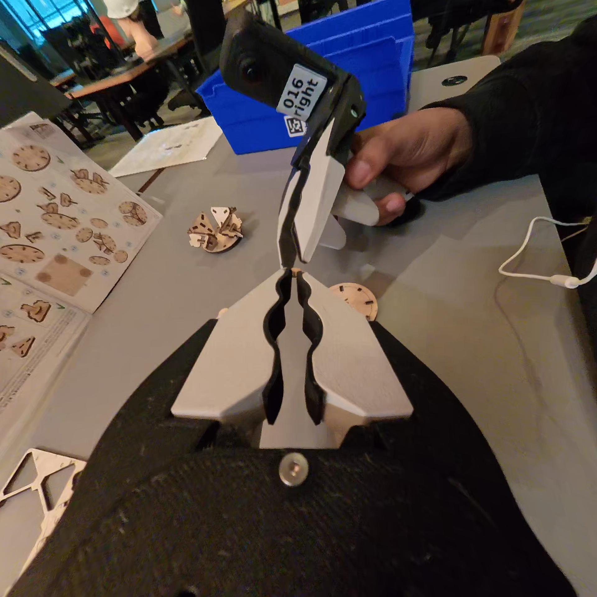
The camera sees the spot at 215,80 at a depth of 40cm.
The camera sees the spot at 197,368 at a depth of 8cm.
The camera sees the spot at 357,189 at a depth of 18cm.
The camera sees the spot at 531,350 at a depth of 16cm.
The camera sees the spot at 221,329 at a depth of 9cm.
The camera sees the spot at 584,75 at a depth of 20cm.
